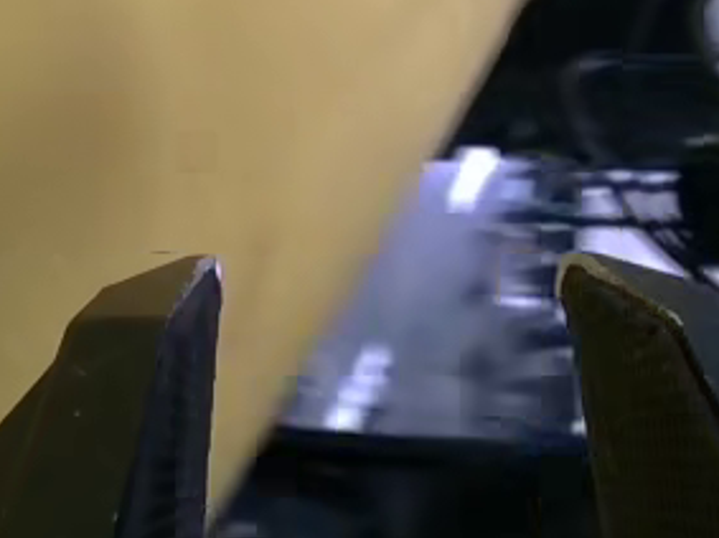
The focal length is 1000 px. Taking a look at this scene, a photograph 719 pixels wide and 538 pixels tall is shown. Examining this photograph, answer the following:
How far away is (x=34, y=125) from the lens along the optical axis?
136 millimetres

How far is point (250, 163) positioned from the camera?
0.649 feet

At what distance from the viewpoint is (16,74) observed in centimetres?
13.2

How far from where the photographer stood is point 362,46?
0.252m

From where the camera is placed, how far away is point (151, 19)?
0.162 meters

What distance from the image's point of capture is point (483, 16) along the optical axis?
0.364 m

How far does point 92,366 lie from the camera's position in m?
0.072

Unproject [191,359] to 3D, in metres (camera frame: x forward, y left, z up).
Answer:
(0.085, 0.015, -0.008)

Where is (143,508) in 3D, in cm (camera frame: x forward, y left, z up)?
(6.6, 1.5, -1.6)

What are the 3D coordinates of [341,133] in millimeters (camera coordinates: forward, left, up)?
(242, 5, 34)

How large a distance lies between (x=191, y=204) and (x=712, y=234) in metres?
0.338

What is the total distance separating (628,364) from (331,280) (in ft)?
0.519

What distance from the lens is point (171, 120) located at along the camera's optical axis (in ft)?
0.555

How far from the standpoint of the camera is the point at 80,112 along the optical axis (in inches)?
5.74
